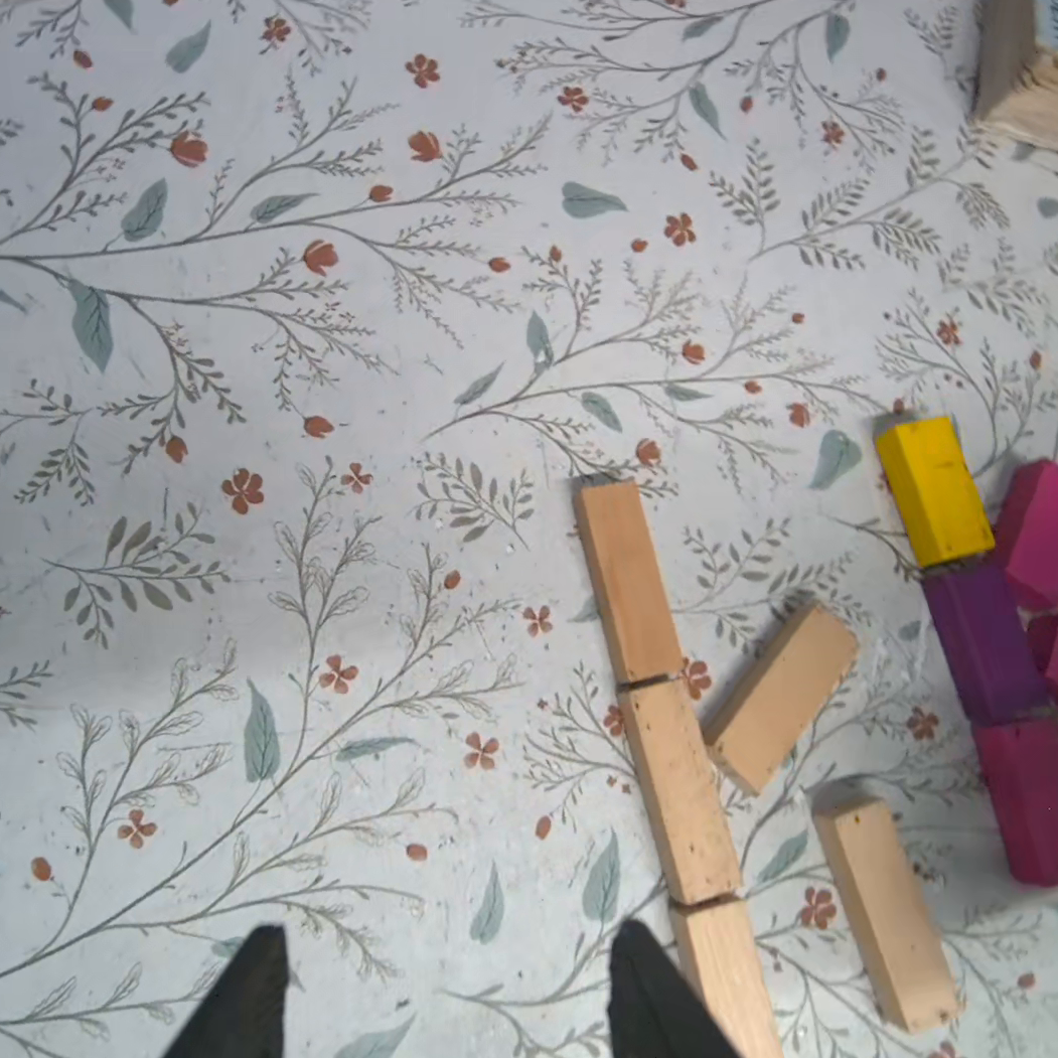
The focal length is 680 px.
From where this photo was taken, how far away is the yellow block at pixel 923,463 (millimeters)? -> The yellow block at pixel 923,463 sits about 297 mm away.
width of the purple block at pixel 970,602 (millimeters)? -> I'd say 33 mm.
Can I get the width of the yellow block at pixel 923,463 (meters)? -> Probably around 0.033 m.
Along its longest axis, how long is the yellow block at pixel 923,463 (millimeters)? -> I'd put the yellow block at pixel 923,463 at 60 mm.
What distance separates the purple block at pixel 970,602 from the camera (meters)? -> Approximately 0.288 m.
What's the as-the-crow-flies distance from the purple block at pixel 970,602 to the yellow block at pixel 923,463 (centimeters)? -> About 5.9 cm apart.
